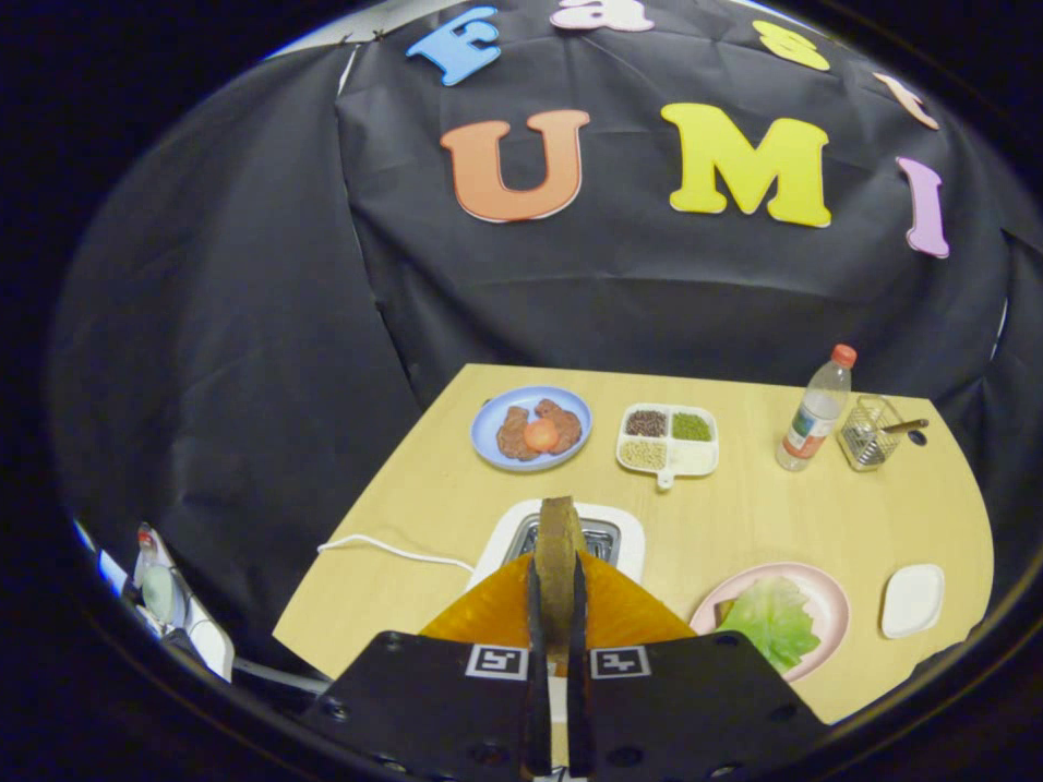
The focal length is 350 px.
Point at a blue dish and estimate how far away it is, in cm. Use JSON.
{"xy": [525, 396], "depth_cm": 64.2}
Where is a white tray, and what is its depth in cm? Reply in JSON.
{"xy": [690, 456], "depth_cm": 50.0}
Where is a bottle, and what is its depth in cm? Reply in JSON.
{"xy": [826, 394], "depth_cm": 37.6}
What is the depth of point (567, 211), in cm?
63.2
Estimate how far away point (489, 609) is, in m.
0.090
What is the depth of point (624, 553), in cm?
23.0
